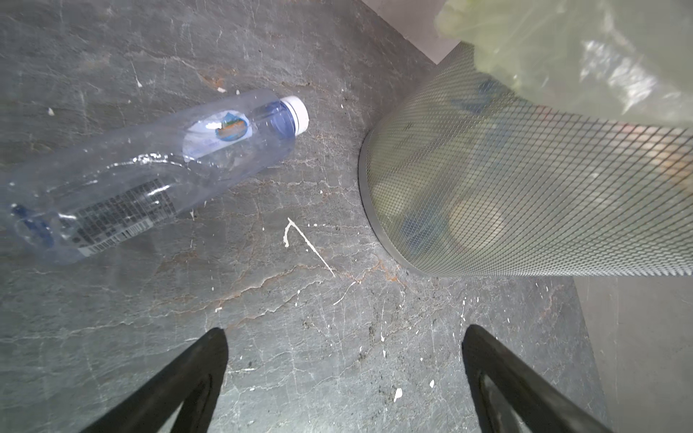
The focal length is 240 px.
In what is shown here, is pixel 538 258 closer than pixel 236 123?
No

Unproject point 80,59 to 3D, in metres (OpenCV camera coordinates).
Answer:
(-0.189, -0.097, 0.172)

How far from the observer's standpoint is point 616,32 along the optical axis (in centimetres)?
7.8

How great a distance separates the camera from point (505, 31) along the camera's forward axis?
11.6 centimetres

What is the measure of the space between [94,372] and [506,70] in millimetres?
266

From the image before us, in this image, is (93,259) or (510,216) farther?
(510,216)

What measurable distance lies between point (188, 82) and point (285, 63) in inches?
4.22

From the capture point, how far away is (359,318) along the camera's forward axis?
24.1 centimetres

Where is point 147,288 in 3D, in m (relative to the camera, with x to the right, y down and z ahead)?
(-0.131, 0.051, 0.160)

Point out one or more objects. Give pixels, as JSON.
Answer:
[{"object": "clear bluish bottle", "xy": [157, 168]}]

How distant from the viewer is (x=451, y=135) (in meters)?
0.195

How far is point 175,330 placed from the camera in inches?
6.37

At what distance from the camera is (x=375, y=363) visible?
0.237 meters

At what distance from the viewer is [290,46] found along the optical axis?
285mm

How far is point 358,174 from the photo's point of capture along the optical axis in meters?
0.290

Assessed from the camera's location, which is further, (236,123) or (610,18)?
(236,123)

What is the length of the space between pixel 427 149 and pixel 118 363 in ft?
0.838

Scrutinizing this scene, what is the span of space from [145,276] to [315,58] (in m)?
0.276
